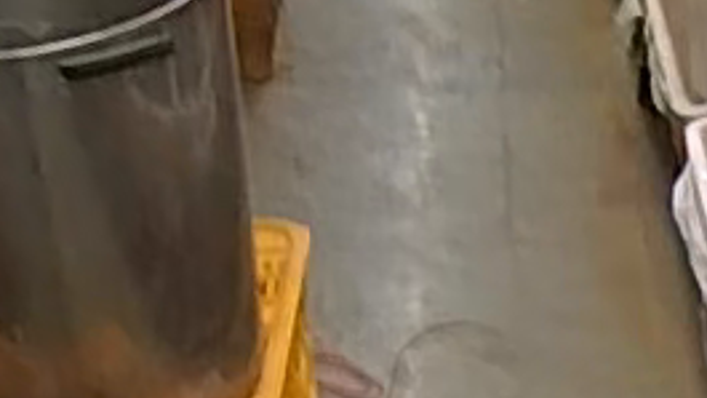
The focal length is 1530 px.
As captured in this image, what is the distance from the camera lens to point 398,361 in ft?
7.810

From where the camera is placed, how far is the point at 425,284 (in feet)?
8.643

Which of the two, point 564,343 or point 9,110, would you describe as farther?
point 564,343

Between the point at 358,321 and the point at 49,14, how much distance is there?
101.5cm

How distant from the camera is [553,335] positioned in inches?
99.04

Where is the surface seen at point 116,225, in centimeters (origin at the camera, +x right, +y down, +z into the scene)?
(-24.1, 2.7, 157.5)

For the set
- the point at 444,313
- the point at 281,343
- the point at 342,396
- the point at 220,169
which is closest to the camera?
the point at 220,169

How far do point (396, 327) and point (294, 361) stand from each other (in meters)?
0.814

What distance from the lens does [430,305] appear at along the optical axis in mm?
2619

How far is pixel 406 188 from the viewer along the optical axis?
299.2 centimetres

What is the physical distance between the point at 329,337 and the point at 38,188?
95.9 cm

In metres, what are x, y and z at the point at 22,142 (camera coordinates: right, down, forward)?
(-0.333, -0.057, 1.564)

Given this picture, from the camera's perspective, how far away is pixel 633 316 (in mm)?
2533

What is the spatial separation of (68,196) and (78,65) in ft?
0.975

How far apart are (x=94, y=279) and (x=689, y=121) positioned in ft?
2.878

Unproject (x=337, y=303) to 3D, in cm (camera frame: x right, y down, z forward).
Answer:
(-2.6, 17.5, 259.7)

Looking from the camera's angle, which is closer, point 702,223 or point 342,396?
point 702,223

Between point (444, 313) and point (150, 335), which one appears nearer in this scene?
point (150, 335)

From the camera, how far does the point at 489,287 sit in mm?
2649

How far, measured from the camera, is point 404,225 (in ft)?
9.408

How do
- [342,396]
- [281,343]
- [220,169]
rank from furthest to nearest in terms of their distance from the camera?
[342,396]
[281,343]
[220,169]

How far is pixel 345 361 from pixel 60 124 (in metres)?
0.955

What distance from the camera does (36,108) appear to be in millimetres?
1552
